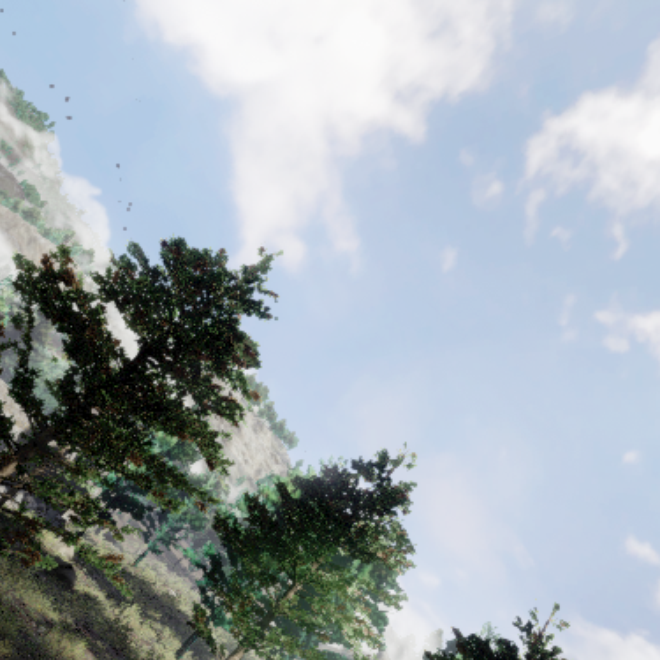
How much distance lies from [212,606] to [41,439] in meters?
17.3

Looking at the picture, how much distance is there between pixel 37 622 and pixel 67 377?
8638 mm

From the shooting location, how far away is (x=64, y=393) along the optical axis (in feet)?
43.2

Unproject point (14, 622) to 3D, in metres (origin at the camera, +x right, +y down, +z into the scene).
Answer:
(-8.28, 7.73, 14.09)

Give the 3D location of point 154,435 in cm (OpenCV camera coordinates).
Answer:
(-1129, 695, 3538)

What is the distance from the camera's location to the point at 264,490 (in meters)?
27.5

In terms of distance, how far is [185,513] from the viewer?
136 feet

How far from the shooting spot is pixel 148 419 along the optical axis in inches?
456

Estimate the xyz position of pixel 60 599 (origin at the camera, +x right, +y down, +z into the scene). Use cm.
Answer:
(-994, 1002, 1989)

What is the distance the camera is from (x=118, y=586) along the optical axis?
11755 mm

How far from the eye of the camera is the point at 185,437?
35.2ft

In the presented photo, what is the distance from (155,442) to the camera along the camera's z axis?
3320cm

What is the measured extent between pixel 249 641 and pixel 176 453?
19293mm

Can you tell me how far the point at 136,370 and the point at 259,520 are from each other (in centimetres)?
859

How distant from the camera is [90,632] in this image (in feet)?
62.6

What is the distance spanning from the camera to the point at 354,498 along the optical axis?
19.4 meters

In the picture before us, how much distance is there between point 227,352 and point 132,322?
2.23 m
